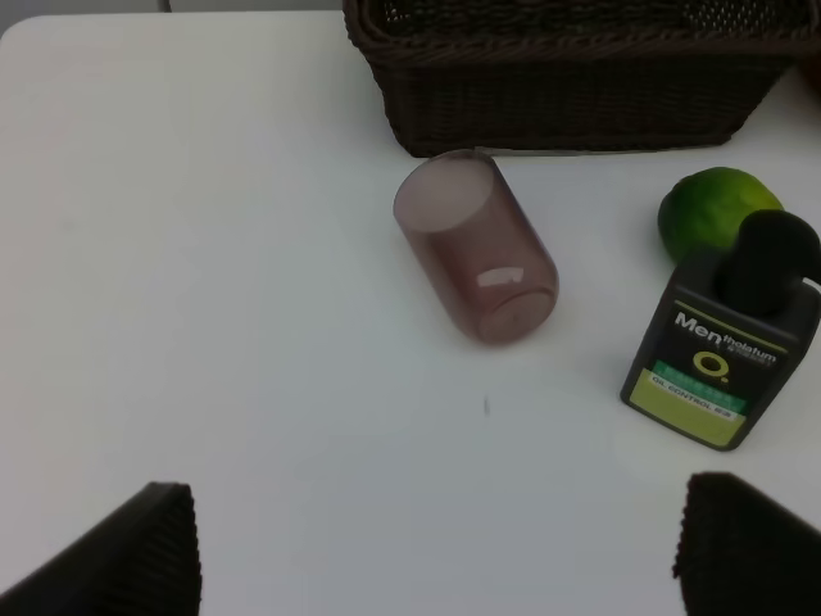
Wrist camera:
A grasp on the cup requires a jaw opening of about 61 mm.
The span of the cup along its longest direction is 113 mm.
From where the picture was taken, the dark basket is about 470 mm away.
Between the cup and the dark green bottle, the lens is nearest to the dark green bottle.
